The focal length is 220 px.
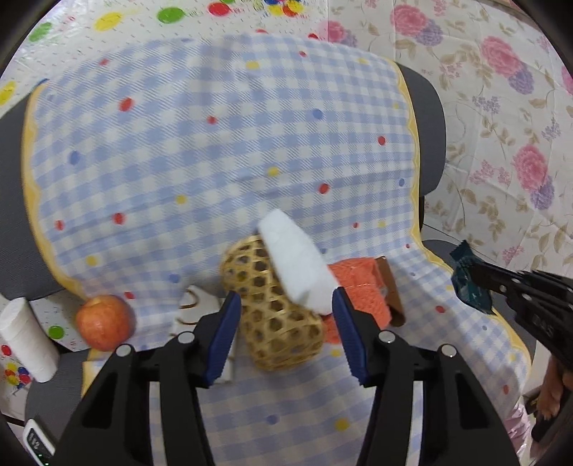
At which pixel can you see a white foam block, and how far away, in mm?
[297,261], 191 mm

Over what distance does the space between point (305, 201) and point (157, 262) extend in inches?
7.76

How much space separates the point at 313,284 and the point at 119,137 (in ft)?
0.752

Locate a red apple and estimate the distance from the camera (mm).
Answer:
(104, 322), 183 mm

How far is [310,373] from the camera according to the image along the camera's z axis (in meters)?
0.188

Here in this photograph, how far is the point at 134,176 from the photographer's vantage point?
6.69 inches

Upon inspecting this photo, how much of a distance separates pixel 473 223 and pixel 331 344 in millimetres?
512

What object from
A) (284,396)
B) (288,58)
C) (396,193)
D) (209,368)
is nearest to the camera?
(209,368)

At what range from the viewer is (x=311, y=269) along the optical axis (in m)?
0.187

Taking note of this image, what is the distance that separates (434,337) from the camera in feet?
0.691

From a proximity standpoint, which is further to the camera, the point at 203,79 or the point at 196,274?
the point at 196,274

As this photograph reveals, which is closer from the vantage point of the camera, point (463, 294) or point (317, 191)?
point (463, 294)

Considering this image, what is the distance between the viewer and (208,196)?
0.218 m

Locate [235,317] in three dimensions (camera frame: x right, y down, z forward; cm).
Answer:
(-2.6, 3.8, 10.5)

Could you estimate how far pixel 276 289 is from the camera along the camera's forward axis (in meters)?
0.202

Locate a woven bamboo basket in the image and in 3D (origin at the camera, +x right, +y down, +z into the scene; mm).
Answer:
(276, 315), at (-8, 61, 178)

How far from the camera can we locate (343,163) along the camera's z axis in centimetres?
27.8

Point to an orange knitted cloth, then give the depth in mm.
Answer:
(358, 286), 223 mm

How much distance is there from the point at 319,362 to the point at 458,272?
0.159m

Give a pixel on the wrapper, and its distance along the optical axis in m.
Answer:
[466,283], 0.146 m

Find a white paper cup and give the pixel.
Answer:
(27, 344)

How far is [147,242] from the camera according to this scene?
0.202 metres

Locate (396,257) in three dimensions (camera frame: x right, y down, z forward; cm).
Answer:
(19.3, 2.7, 35.2)
